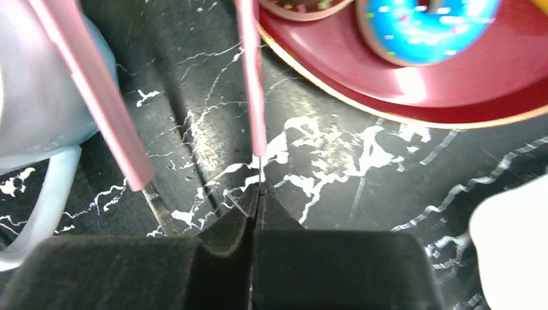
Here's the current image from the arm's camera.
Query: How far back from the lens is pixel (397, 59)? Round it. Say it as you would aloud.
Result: Six inches.
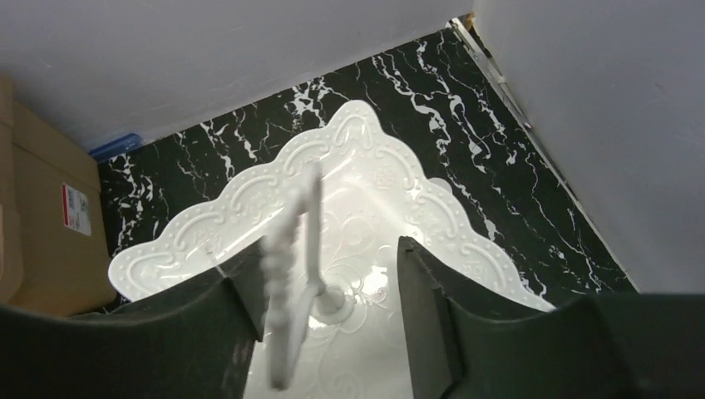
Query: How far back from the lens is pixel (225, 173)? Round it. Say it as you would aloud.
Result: Nineteen inches.
